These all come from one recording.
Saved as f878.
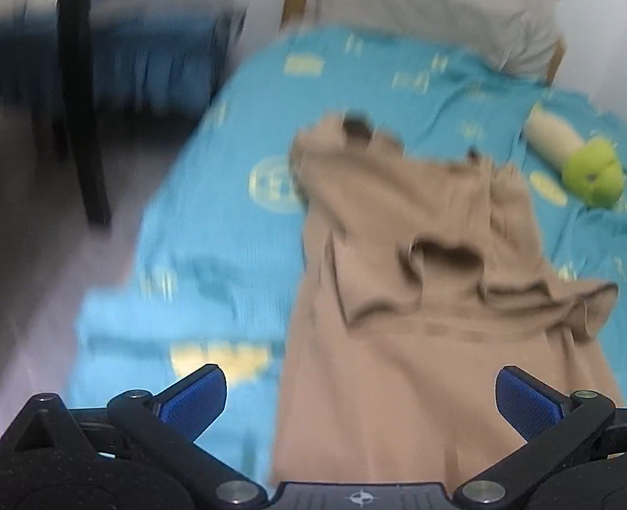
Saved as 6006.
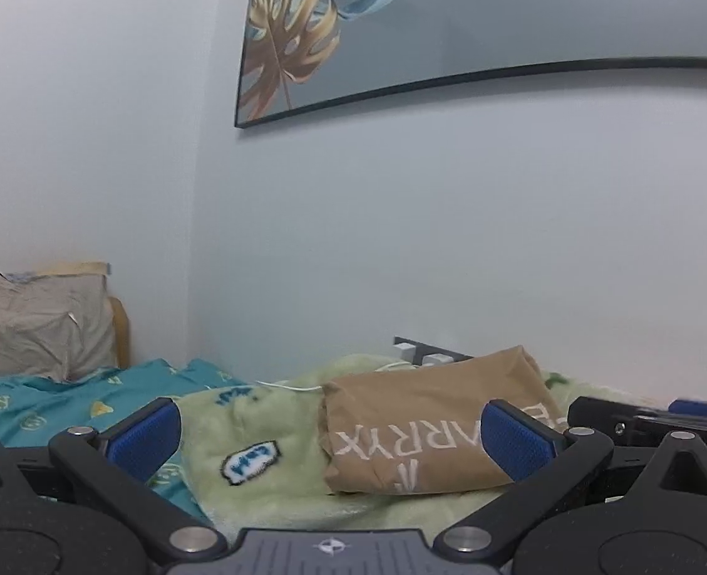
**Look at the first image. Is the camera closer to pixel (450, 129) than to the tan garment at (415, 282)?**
Nope

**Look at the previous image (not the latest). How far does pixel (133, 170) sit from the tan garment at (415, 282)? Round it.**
104 centimetres

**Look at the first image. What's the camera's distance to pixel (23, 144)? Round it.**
115 centimetres

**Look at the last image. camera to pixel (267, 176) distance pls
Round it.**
131 centimetres

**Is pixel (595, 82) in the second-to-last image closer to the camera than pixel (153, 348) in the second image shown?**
Yep

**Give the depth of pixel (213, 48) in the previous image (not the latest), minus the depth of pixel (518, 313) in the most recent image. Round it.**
14 centimetres

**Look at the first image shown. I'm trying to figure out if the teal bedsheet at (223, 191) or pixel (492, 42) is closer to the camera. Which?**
The teal bedsheet at (223, 191)

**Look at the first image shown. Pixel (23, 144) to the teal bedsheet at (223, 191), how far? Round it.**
121 centimetres

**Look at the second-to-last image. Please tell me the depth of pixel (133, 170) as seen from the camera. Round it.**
112 centimetres

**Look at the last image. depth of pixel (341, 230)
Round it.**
111 centimetres

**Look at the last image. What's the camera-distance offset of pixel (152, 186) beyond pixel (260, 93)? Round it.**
23 centimetres

